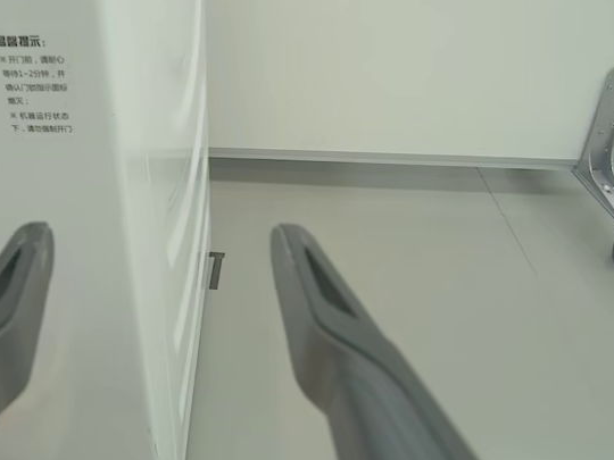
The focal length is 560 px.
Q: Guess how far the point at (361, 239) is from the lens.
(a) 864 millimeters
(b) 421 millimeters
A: (a)
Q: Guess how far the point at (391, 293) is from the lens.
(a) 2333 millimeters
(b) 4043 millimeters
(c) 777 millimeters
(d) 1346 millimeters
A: (c)
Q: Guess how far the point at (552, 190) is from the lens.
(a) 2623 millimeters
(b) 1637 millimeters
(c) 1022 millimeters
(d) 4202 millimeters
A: (c)
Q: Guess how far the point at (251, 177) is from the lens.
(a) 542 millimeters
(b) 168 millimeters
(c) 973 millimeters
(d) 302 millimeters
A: (c)
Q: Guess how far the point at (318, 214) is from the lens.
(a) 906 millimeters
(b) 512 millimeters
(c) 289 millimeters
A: (a)
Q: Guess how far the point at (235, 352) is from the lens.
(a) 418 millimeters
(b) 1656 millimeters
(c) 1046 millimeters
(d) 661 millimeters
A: (d)
